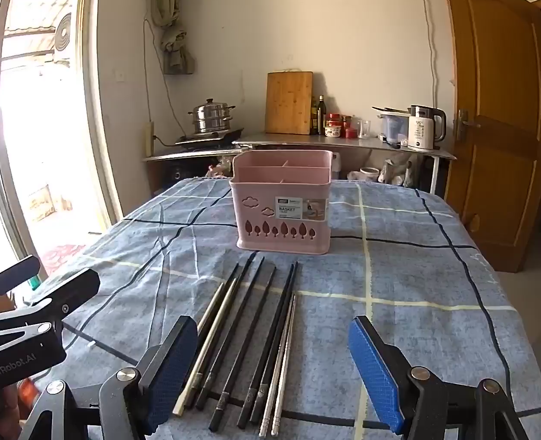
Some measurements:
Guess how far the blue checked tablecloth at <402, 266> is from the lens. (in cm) Approximately 34.4 centimeters.
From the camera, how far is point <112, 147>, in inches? About 52.8 inches from the camera.
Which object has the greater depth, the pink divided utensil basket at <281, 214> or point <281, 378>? I think the pink divided utensil basket at <281, 214>.
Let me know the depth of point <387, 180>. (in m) That's 1.564 meters.
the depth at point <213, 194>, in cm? Approximately 68.8 centimeters.
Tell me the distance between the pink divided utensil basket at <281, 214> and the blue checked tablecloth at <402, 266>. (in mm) Somewhere around 192 millimeters.
